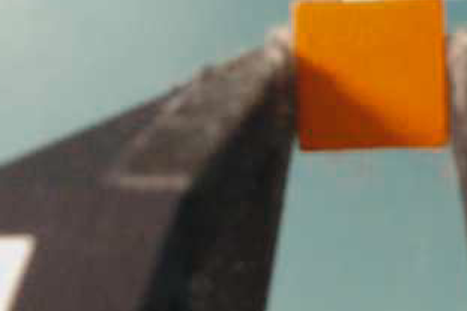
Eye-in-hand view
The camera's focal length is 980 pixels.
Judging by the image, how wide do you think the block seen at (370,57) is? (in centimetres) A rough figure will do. 2 centimetres.
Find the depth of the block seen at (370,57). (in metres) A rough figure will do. 0.15 metres.
